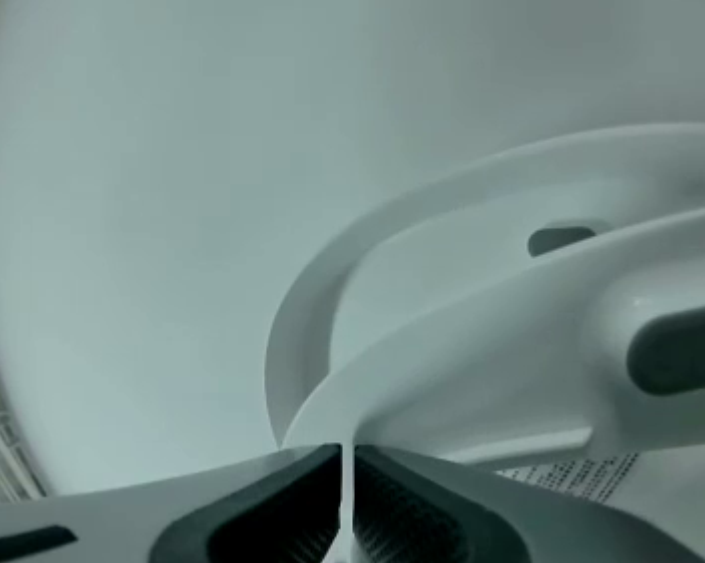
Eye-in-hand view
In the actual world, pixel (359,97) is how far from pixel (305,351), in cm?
Estimated: 23.9 cm.
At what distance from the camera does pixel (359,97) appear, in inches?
I'd say 9.5 in.
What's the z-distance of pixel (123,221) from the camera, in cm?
Estimated at 34.8 cm.
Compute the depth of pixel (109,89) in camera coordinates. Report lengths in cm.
That's 32.2 cm.
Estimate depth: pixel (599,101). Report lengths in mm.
About 188 mm from the camera.
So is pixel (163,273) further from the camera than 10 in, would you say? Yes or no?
yes
